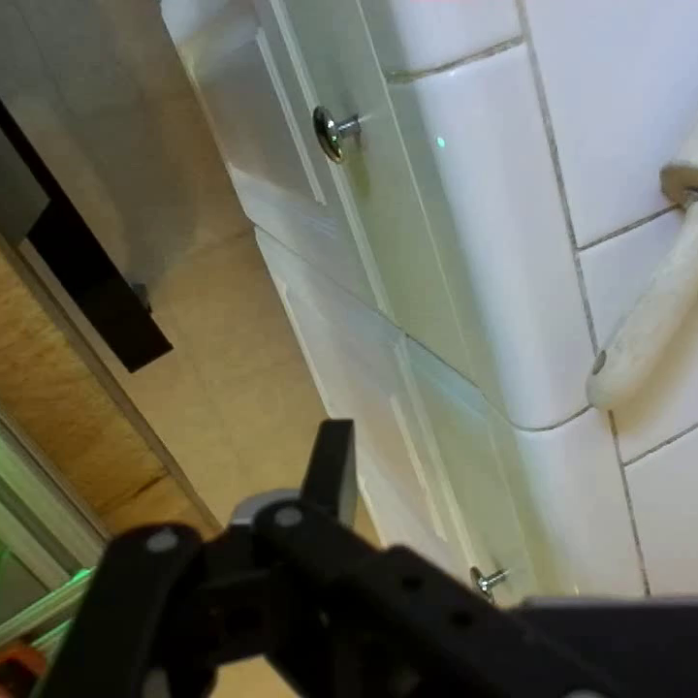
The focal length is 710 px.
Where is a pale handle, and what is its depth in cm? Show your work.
Position in the image: (631, 350)
Endpoints: (641, 297), (681, 322)
Span in the image = sqrt((681 - 641)**2 + (322 - 297)**2) = 47 px
Physical span ~ 1.8 cm
Depth = focal length * physical span / span in the image = 710 * 1.8 / 47 = 27.2 cm
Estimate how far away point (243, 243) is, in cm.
115.9
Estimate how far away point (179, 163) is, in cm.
109.2
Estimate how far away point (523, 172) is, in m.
0.273
